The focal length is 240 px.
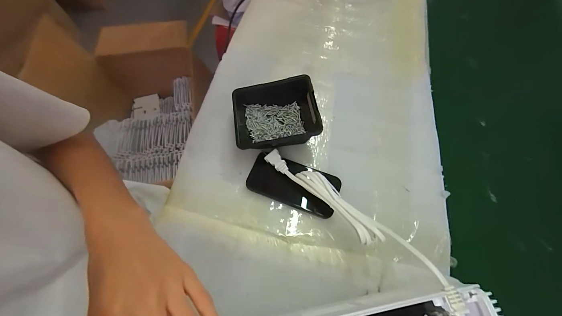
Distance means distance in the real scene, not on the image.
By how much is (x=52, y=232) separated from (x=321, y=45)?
578 mm

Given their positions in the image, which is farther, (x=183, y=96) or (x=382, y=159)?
(x=183, y=96)

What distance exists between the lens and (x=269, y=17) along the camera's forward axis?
613mm

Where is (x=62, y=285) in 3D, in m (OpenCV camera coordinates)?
(-0.263, 0.153, 0.287)

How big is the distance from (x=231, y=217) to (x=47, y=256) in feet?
0.70

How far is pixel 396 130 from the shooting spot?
1.571ft

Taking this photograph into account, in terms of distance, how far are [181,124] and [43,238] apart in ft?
2.96

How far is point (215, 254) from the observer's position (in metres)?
0.35

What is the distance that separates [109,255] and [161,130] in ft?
3.23

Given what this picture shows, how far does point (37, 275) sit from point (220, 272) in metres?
0.20

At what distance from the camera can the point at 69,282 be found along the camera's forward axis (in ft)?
0.97

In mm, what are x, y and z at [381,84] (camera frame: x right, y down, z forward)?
(220, -162, 525)

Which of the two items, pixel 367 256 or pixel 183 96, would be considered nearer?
pixel 367 256

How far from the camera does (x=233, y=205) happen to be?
39.1 centimetres

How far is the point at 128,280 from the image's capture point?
193 millimetres

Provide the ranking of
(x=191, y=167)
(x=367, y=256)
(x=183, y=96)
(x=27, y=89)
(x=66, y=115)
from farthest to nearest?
(x=183, y=96)
(x=191, y=167)
(x=367, y=256)
(x=66, y=115)
(x=27, y=89)

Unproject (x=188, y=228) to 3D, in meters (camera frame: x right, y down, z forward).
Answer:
(-0.141, 0.107, 0.364)

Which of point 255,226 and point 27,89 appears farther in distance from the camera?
point 255,226

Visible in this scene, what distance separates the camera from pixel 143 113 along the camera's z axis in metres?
1.26

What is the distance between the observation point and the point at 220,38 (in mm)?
1144

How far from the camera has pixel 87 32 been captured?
5.279 feet

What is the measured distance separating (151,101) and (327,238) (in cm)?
126.9

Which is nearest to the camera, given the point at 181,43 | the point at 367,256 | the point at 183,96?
the point at 367,256
